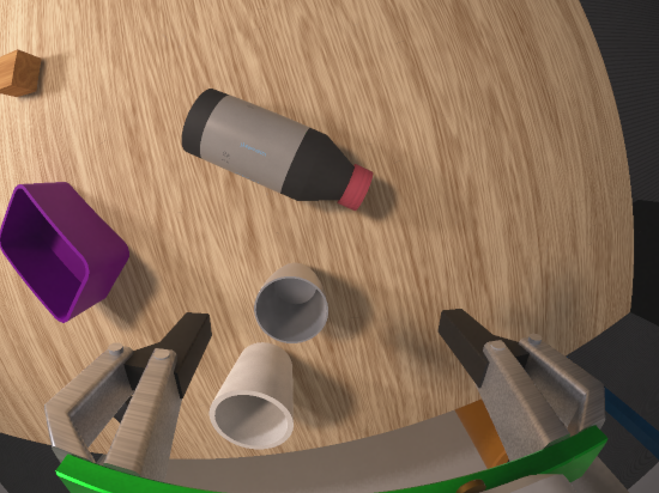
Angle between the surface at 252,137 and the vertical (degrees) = 85
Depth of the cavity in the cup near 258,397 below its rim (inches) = 2.8
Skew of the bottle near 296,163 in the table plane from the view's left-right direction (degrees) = 25
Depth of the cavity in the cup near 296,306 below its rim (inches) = 2.1
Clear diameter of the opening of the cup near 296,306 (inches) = 1.8
